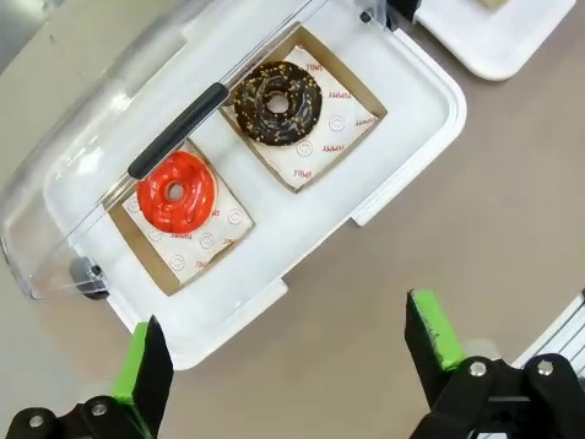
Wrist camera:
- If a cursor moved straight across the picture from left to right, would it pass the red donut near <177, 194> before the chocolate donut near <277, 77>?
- Yes.
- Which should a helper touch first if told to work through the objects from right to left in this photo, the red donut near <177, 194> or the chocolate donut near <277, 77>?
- The chocolate donut.
